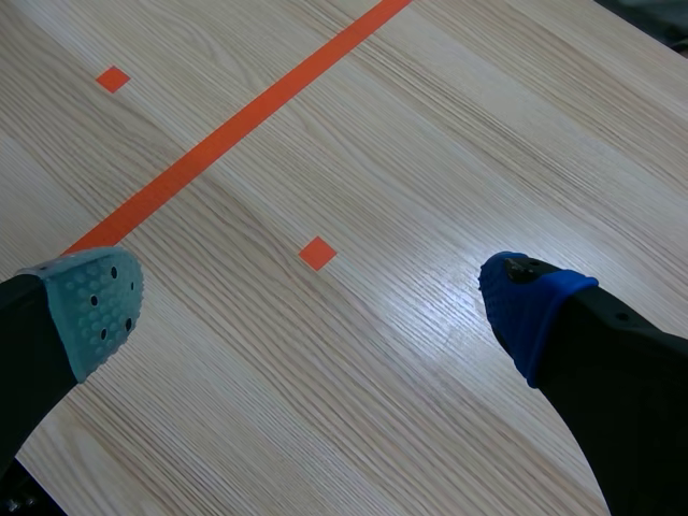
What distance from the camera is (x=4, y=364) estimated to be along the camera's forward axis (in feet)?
0.239

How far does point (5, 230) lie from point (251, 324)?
177mm

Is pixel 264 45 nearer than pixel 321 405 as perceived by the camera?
No

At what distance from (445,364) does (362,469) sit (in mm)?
86

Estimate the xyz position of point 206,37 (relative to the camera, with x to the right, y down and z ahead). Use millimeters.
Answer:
(-123, -187, 357)

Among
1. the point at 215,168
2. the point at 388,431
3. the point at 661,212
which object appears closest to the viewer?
the point at 388,431

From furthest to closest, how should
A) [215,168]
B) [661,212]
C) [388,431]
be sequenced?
[661,212]
[215,168]
[388,431]

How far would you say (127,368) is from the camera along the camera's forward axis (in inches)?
10.30

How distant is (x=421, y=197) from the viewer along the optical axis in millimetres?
330

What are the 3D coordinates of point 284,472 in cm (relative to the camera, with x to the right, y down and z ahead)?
(-4.0, 13.2, 25.3)

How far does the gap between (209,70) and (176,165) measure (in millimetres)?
93

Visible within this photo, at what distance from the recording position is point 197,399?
0.261m

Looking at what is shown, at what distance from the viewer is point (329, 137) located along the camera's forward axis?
33.9 centimetres

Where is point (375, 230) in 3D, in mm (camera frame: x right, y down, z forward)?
(19, -19, 316)

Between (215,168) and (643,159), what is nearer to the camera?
(215,168)

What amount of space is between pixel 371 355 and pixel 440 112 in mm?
215

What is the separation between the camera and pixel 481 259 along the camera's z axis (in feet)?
1.046

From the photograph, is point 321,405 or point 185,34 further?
point 185,34

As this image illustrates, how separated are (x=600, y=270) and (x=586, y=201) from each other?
0.197 ft

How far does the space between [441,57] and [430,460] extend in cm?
33.4

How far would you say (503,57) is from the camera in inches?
15.41

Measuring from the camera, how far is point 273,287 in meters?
0.291

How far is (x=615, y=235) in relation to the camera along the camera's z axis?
13.38 inches
